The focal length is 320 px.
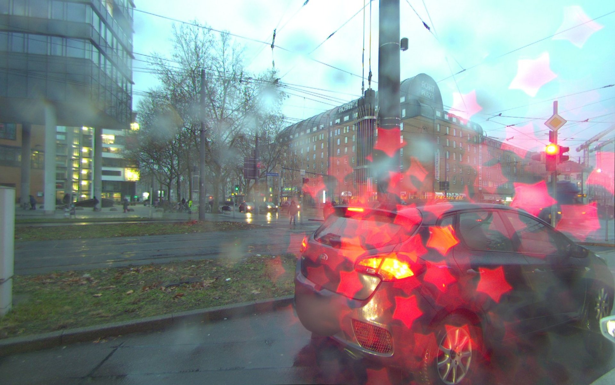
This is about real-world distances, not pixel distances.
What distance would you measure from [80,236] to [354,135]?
11.8 meters

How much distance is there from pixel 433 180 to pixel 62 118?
6580cm

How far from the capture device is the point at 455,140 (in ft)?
252

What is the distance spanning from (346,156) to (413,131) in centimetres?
6605

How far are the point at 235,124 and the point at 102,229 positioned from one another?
21.6 metres

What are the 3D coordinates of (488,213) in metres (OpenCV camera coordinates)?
(1.71, 0.17, 3.02)

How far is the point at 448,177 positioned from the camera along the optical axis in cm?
7491

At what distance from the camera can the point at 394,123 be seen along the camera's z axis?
619cm

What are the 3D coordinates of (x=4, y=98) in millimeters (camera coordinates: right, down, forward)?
(-27819, -8416, 28728)

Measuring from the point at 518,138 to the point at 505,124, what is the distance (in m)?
0.59

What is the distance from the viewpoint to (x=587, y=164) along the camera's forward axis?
961cm

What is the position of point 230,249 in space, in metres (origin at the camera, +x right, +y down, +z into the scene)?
(-2.50, 1.65, 9.95)

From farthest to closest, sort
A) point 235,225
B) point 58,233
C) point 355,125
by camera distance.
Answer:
point 235,225 > point 58,233 > point 355,125

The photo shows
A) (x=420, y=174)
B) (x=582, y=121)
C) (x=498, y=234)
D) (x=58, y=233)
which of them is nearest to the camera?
(x=498, y=234)

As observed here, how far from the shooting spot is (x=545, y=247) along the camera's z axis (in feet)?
11.6

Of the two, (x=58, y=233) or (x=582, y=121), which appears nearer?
(x=582, y=121)

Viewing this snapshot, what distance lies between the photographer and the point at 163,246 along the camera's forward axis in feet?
33.4

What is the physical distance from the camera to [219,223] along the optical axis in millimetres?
18970

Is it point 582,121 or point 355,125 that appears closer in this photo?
point 355,125

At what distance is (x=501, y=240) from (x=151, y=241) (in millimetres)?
11300

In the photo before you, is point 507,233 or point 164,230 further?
point 164,230

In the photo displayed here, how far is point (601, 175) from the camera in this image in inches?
372

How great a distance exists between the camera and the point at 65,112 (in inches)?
1315
